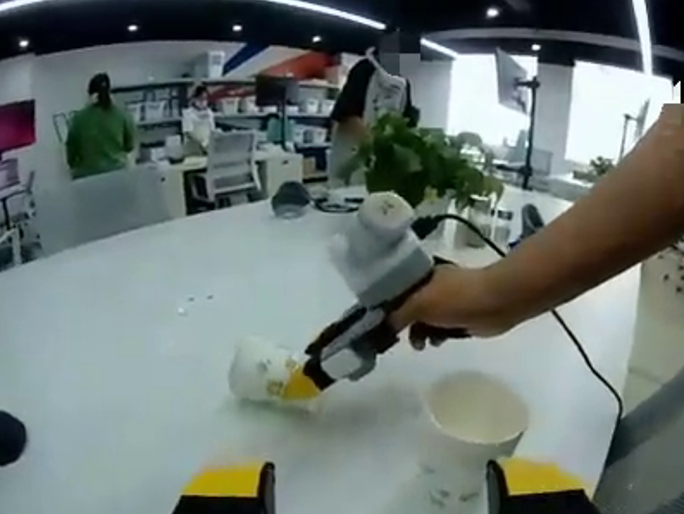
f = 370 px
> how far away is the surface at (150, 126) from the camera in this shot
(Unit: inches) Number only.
173.2
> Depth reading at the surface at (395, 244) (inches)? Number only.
10.6
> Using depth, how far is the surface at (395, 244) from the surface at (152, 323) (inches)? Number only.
17.2
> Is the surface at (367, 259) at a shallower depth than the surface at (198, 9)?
Yes
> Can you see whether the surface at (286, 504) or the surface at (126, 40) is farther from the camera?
surface at (126, 40)
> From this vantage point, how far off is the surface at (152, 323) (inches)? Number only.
20.4
